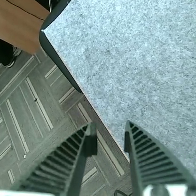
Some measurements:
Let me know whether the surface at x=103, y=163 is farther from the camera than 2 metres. Nope
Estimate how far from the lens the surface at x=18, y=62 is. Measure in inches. ~63.4 inches
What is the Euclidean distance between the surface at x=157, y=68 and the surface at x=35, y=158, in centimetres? ~117.0 centimetres
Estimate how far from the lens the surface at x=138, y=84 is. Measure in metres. ~0.318 metres
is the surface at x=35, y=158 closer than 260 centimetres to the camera Yep
